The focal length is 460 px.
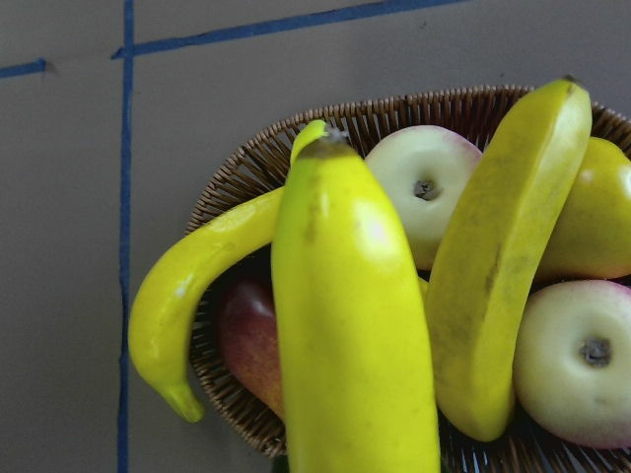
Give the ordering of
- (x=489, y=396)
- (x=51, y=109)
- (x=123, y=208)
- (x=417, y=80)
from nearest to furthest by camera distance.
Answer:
(x=489, y=396) < (x=417, y=80) < (x=123, y=208) < (x=51, y=109)

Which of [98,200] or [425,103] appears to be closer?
[425,103]

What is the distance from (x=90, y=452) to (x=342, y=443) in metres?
0.354

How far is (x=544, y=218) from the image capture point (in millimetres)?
200

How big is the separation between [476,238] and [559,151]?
51 mm

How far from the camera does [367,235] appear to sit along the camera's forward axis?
0.349 ft

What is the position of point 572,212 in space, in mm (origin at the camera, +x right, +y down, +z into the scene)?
(120, -11, 214)

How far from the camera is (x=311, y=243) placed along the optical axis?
0.107 meters

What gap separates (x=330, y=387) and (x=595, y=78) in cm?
28.7

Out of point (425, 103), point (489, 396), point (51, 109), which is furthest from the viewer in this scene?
point (51, 109)

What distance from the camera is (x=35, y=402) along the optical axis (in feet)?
1.281

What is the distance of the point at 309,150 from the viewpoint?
0.120 m

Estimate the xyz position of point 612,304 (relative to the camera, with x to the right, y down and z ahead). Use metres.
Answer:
(0.138, 0.033, 0.211)

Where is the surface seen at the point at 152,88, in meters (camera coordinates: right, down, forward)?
(-0.136, -0.122, 0.378)

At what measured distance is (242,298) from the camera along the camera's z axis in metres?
0.277

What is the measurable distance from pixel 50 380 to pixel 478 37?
0.432 metres

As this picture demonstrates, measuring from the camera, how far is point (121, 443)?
36.5 centimetres

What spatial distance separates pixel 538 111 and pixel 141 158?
0.982ft

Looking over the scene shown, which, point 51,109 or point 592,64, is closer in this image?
point 592,64

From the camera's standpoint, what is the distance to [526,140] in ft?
0.653

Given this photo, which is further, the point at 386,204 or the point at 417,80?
the point at 417,80

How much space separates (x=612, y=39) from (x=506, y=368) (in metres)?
0.225

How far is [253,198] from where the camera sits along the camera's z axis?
0.319 m
